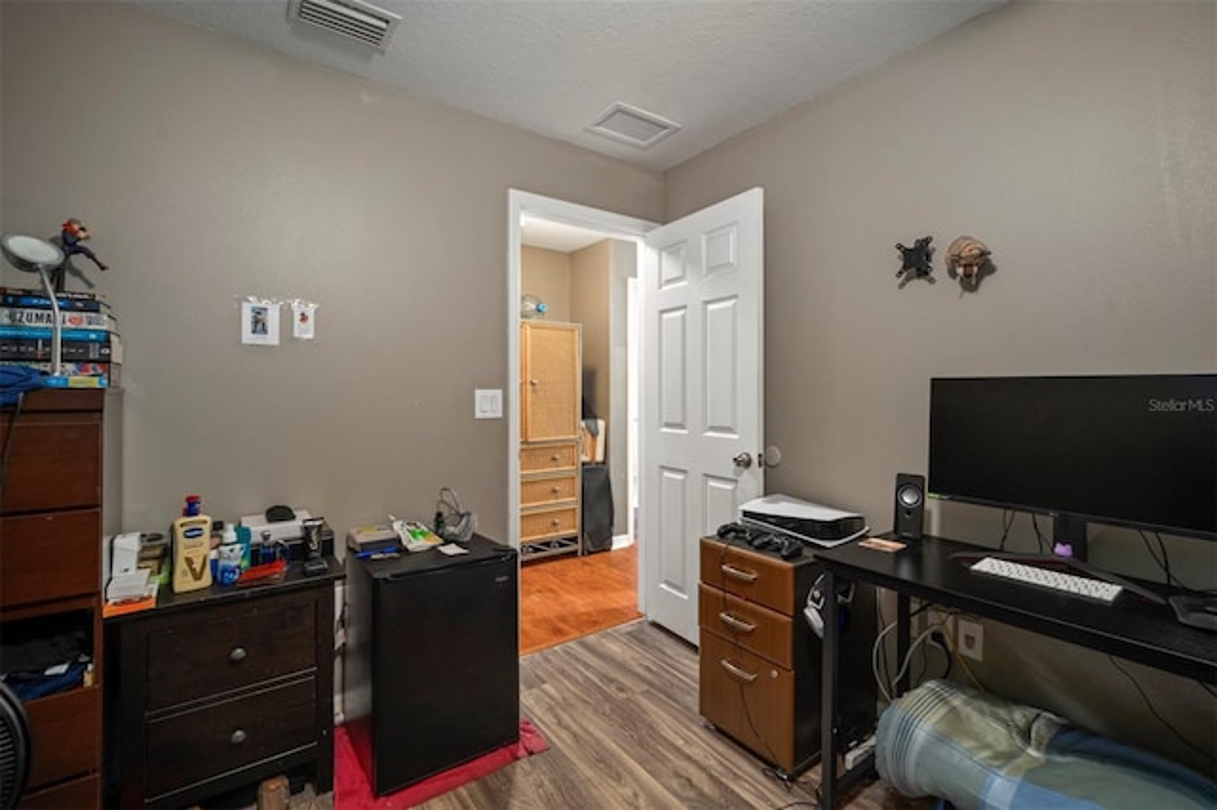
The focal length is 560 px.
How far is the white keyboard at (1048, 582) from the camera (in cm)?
140.9
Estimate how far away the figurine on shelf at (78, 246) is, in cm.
166.4
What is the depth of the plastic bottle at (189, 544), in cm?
164.6
